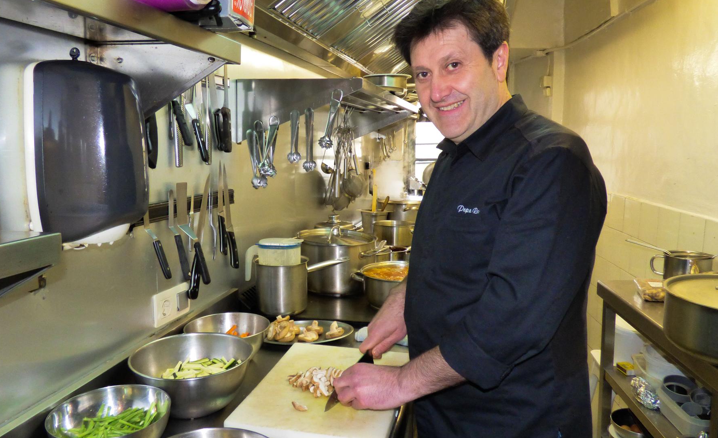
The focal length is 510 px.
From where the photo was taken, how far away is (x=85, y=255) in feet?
3.84

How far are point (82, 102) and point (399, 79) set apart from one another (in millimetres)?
1688

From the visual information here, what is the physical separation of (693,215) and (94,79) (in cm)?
236

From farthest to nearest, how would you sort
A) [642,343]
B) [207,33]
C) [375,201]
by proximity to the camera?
[375,201] → [642,343] → [207,33]

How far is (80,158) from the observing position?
0.82 meters

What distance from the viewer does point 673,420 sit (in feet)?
5.41

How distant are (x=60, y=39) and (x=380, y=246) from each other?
170 cm

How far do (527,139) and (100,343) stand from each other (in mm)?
1124

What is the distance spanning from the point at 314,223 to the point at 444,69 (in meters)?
1.73

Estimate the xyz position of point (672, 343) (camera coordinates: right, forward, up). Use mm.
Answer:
(859, 1411, -341)

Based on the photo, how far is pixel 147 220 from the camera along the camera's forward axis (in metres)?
1.38

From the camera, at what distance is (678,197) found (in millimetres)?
2416

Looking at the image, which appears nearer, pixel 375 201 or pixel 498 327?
pixel 498 327

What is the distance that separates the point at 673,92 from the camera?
2464 millimetres

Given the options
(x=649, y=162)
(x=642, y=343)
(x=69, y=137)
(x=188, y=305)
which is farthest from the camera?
(x=649, y=162)

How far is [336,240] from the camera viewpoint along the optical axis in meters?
2.30

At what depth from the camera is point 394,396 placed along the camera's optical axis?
114 cm

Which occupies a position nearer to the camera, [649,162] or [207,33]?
[207,33]

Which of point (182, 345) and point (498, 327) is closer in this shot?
point (498, 327)

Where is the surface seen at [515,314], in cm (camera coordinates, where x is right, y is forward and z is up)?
(31, 104, -19)

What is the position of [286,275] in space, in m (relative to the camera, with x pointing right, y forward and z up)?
(-0.25, 1.80, -0.20)

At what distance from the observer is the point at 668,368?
1.80 metres

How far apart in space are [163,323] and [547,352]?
1.06 meters
